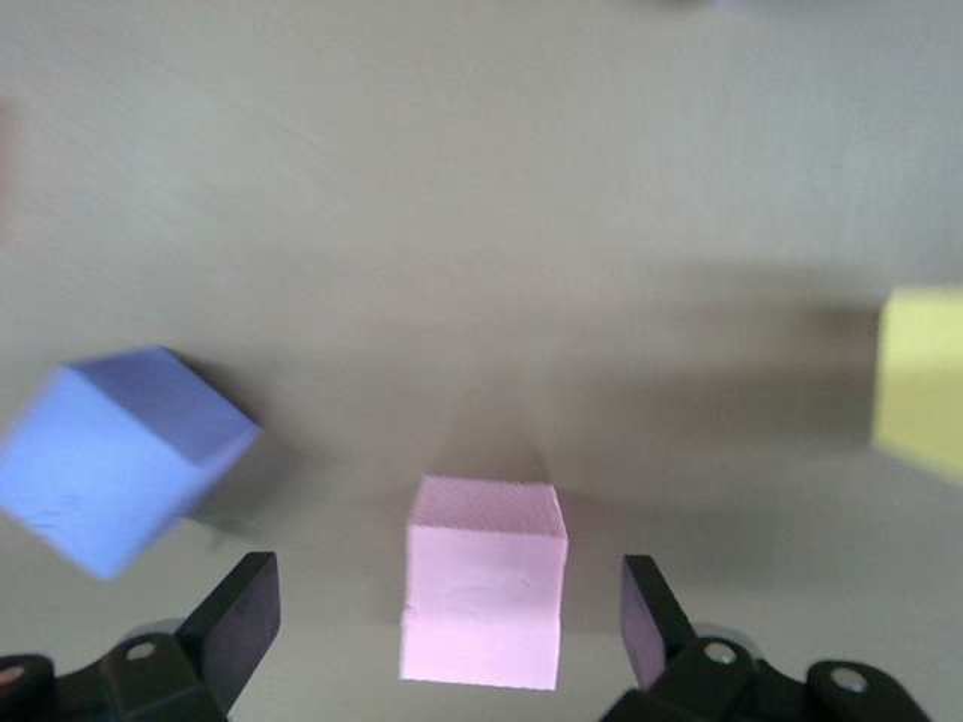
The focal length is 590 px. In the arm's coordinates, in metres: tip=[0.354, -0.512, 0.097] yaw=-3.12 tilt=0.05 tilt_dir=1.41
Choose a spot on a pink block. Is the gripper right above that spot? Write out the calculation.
Pink block: pixel (486, 540)
Spot straight below the gripper: (461, 501)
Error right in the picture ≈ 0.010 m
Error up in the picture ≈ -0.009 m
Picture right, in the arm's axes = (cos(yaw), sin(yaw)) = (cos(-3.12), sin(-3.12)) = (-1.000, -0.022)
Picture up, in the arm's axes = (-sin(yaw), cos(yaw)) = (0.022, -1.000)
Move = error right · picture right + error up · picture up = 0.010 · (-1.000, -0.022) + (-0.009) · (0.022, -1.000) = (-0.010, 0.009) m
Goal = tip + move = (0.354, -0.512) + (-0.010, 0.009) = (0.344, -0.503) m
Length of the move = √((-0.010)² + 0.009²) = 0.013 m
Lined up (within 0.02 m)? 0.013 < 0.02, so yes
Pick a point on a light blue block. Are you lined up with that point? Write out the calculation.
Light blue block: pixel (118, 447)
Spot straight below the gripper: (461, 501)
Error right in the picture ≈ -0.123 m
Error up in the picture ≈ 0.030 m
Picture right, in the arm's axes = (cos(yaw), sin(yaw)) = (cos(-3.12), sin(-3.12)) = (-1.000, -0.022)
Picture up, in the arm's axes = (-sin(yaw), cos(yaw)) = (0.022, -1.000)
Move = error right · picture right + error up · picture up = -0.123 · (-1.000, -0.022) + 0.030 · (0.022, -1.000) = (0.124, -0.027) m
Goal = tip + move = (0.354, -0.512) + (0.124, -0.027) = (0.478, -0.539) m
Length of the move = √(0.124² + (-0.027)²) = 0.127 m
Lined up (within 0.02 m)? 0.127 ≥ 0.02, so no
